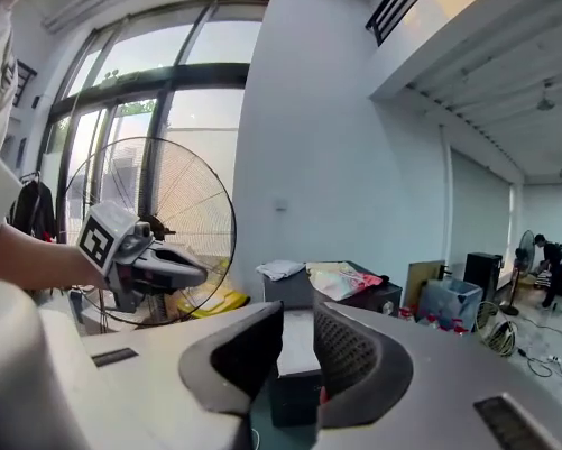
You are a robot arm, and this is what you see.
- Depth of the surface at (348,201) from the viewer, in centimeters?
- 135 centimeters.
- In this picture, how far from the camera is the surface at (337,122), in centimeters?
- 130 centimeters.
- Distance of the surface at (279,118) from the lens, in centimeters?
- 126 centimeters.
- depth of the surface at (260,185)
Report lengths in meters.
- 1.28 meters.
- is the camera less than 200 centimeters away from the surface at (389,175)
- Yep.
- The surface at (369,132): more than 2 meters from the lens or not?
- Nope.
